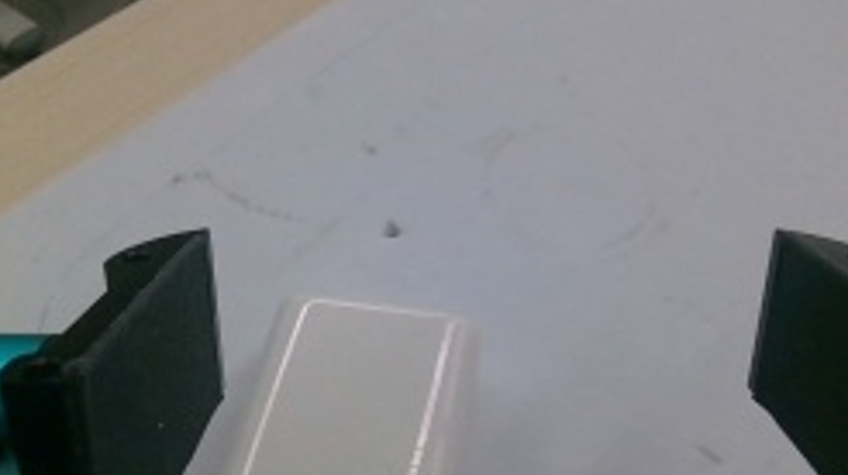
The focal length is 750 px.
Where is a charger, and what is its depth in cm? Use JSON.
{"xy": [349, 428], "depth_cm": 14.8}
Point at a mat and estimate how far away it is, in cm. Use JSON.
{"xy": [725, 77], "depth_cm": 24.9}
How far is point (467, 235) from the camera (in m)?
0.211
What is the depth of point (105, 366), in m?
0.074
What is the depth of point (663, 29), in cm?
26.4
